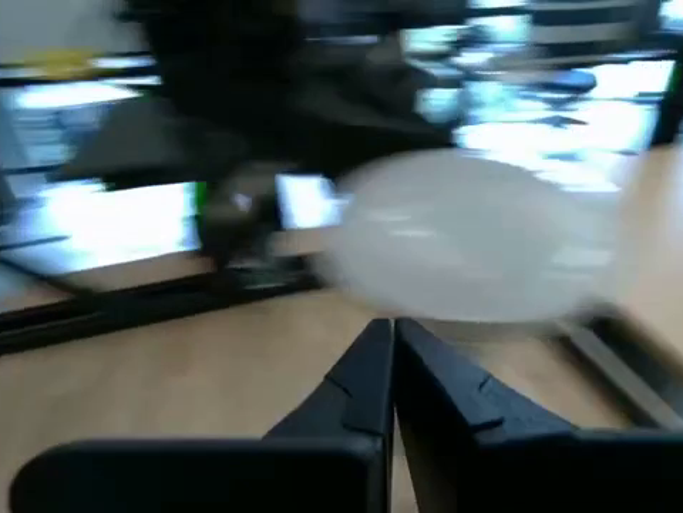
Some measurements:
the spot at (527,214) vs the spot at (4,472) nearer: The spot at (527,214)
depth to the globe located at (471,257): 140 millimeters
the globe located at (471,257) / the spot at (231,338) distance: 497 millimeters
